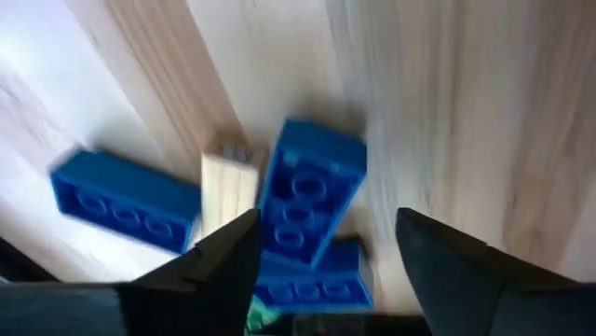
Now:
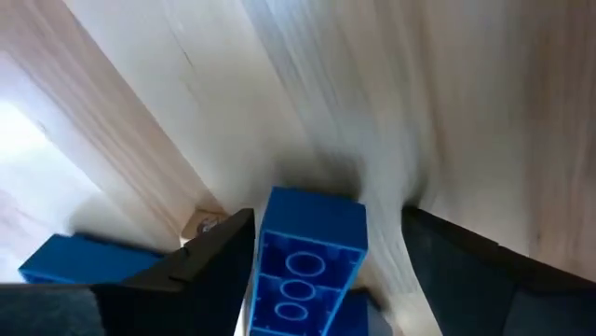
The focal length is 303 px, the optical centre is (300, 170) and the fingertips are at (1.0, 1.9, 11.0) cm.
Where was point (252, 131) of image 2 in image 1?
[293, 70]
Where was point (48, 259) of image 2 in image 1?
[76, 168]
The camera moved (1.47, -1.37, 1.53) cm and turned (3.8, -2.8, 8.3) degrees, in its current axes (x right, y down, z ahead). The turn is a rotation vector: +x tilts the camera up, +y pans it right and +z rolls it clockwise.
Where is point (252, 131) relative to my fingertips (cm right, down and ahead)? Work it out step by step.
In image 1: (293, 70)
Lens distortion: small
Without the rotation = (293, 70) rotated by (-3.8, 2.8, -8.3) degrees = (295, 93)
Disparity in x = 295 − 252 = 43 px
Pixels from centre = 295 − 300 = -5 px
Depth = (focal length × move right − pixels from centre × move ahead) / disparity = (303 × 1.47 − (-5) × 1.53) / 43 = (445.41 − (-7.65)) / 43 = 453.06 / 43 = 10.5 cm
Right of the camera = (x − centre x) × depth / focal length = (252 − 300) × 10.5 / 303 = -1.7 cm
Down from the camera = (y − centre y) × depth / focal length = (131 − 170) × 10.5 / 303 = -1.4 cm
Offset = (right, down, depth) − fingertips = (-1.7, -1.4, 10.5) − (1.0, 1.9, 11.0) = (-2.7, -3.3, -0.5) cm
If I closed now, would that point be between the fingertips? no
